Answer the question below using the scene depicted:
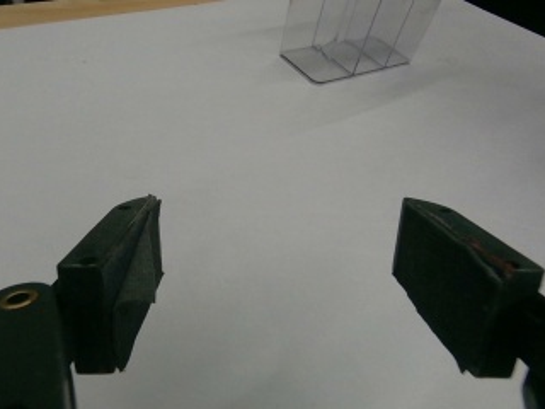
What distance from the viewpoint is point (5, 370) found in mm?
47

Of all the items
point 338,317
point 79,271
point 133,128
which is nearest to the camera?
point 79,271

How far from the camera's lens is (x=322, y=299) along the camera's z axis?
18.5 centimetres

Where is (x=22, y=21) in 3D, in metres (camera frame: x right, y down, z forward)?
(-0.245, -0.181, 0.342)

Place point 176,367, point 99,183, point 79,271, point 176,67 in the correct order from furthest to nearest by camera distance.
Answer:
point 176,67, point 99,183, point 176,367, point 79,271

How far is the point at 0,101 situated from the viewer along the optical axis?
0.23m

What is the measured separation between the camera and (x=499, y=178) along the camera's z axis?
0.924ft

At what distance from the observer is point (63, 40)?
300 mm

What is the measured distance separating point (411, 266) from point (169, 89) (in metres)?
0.24

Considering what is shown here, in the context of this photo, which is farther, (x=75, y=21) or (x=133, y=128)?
(x=75, y=21)

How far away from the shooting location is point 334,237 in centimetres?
21.3

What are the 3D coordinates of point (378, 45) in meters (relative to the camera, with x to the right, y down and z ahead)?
(0.092, -0.139, 0.331)

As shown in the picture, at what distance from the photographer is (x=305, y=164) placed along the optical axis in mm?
251

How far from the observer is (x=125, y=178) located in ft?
0.69

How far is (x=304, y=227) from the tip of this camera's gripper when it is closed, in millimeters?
101

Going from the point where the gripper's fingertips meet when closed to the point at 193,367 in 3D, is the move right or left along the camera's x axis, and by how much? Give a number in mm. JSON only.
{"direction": "left", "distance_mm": 33}

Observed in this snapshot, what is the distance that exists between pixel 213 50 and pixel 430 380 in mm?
299

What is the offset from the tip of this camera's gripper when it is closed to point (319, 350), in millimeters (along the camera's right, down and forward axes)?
(21, 58, 54)

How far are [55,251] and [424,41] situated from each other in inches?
16.82

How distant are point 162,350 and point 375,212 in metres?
0.15

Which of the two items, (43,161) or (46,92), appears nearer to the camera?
(43,161)

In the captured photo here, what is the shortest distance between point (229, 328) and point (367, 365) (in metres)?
0.06

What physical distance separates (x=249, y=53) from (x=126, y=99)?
5.13 inches

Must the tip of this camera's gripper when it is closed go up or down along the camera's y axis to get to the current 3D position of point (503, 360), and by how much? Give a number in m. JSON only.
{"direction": "down", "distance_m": 0.023}

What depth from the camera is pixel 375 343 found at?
17.5cm

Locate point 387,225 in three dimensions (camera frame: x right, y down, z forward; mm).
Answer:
(68, 13, 227)

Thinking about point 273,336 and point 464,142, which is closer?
point 273,336
